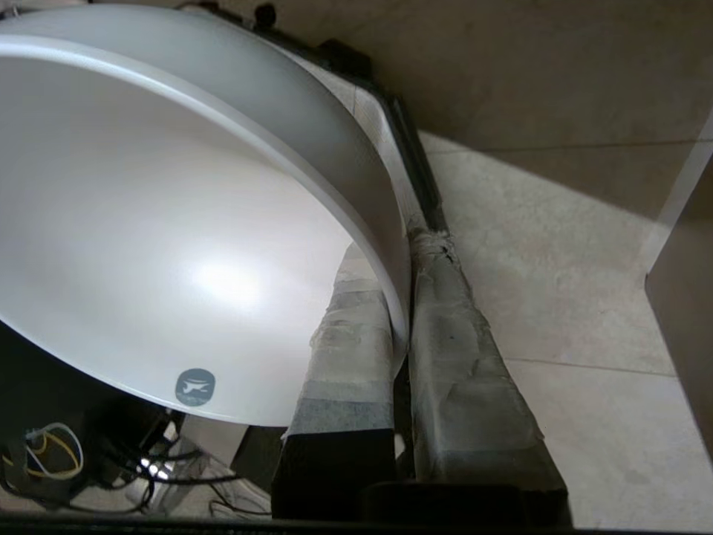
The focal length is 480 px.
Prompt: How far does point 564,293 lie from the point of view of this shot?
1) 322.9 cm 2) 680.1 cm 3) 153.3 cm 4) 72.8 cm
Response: 4

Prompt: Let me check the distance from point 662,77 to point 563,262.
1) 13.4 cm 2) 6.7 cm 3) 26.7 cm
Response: 3

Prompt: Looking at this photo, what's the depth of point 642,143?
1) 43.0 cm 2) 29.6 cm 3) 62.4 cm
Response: 3

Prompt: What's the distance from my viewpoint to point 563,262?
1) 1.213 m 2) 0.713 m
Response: 2

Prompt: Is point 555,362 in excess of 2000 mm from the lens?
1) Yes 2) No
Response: 2

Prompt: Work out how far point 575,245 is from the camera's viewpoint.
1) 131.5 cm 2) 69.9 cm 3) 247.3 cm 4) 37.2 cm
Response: 2

